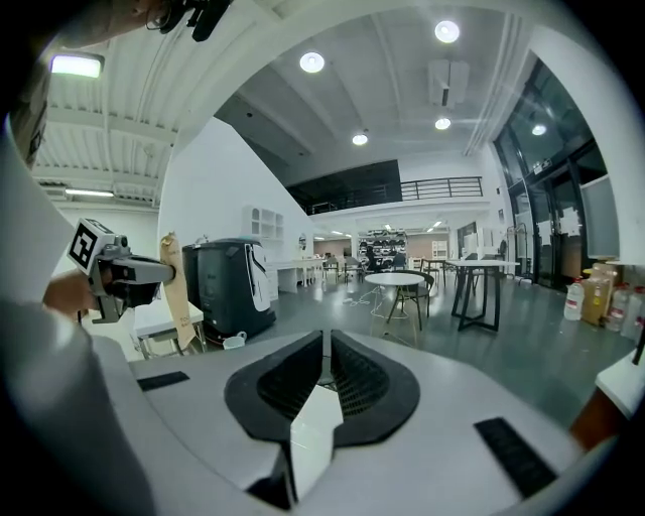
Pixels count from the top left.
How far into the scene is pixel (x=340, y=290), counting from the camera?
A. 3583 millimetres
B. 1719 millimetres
A. 3583 millimetres
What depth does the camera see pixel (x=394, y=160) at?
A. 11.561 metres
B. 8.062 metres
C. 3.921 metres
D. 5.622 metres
D. 5.622 metres
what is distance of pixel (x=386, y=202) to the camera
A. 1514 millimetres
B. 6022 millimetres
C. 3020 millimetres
B. 6022 millimetres
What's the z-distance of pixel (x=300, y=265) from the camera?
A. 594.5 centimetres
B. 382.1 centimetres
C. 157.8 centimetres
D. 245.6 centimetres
B. 382.1 centimetres
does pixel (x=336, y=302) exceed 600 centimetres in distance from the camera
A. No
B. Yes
A. No
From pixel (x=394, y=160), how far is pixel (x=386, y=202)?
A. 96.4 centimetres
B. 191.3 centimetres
B. 191.3 centimetres
